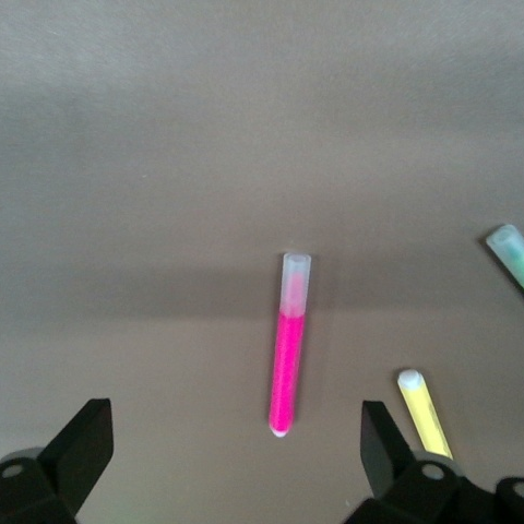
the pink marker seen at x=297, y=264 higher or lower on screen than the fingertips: higher
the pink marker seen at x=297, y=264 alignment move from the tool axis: 3.0 cm right, 5.6 cm up
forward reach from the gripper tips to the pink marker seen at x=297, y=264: 8.1 cm
